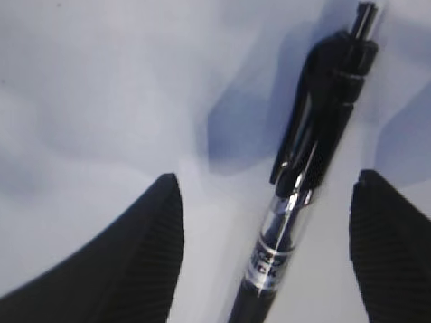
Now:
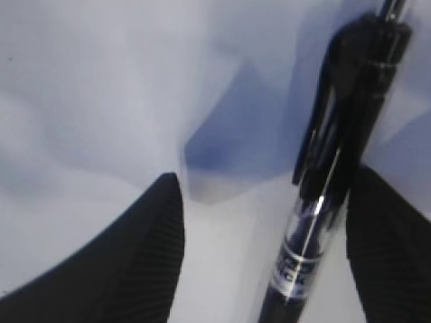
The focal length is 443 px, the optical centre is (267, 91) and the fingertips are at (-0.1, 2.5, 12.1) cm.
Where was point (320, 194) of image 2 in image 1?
[294, 191]
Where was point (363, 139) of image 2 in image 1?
[335, 141]
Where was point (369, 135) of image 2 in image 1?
[340, 137]
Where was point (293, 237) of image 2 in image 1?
[268, 232]
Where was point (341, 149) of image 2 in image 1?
[314, 151]
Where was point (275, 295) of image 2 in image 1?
[248, 287]
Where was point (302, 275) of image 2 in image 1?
[274, 268]
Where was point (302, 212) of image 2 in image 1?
[277, 208]
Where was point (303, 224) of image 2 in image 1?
[277, 220]
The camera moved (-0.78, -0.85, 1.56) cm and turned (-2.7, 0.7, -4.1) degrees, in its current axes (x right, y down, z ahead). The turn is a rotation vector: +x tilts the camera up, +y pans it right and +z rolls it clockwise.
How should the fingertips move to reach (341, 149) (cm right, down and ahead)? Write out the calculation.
Same point in image 1: (314, 151)
Lens distortion: small
Corrected for the turn = (314, 151) rotated by (2.7, -0.7, 4.1) degrees = (305, 133)
Parallax in x = 305 − 341 = -36 px
Pixels from centre = 305 − 267 = 38 px
Depth = (focal length × move right − pixels from centre × move ahead) / parallax = (443 × (-0.78) − 38 × 1.56) / (-36) = (-345.54 − 59.28) / (-36) = -404.82 / (-36) = 11.2 cm
Right of the camera = (x − centre x) × depth / focal length = (341 − 267) × 11.2 / 443 = 1.9 cm
Down from the camera = (y − centre y) × depth / focal length = (149 − 91) × 11.2 / 443 = 1.5 cm
From the fingertips = (right, down, depth) − fingertips = (1.9, 1.5, 11.2) − (-0.1, 2.5, 12.1) = (2.0, -1.0, -0.9) cm
Between the fingers? maybe
